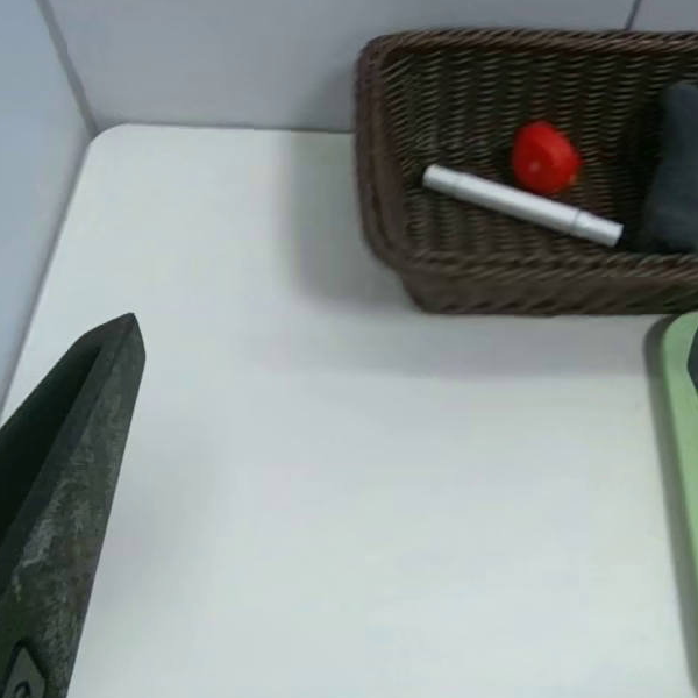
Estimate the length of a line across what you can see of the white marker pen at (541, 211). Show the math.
Physical span ~ 14.5 cm
Edges: (425, 174), (619, 236)
Span in pixels = sqrt((619 - 425)**2 + (236 - 174)**2) = 204 px
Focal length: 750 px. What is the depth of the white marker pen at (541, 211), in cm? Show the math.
Depth = focal length * physical span / span in pixels = 750 * 14.5 / 204 = 53.3 cm
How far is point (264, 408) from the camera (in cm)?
48.1
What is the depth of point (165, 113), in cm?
59.7
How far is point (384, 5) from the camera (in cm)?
50.7
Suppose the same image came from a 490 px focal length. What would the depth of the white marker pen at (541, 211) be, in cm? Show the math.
Depth = focal length * physical span / span in pixels = 490 * 14.5 / 204 = 34.8 cm
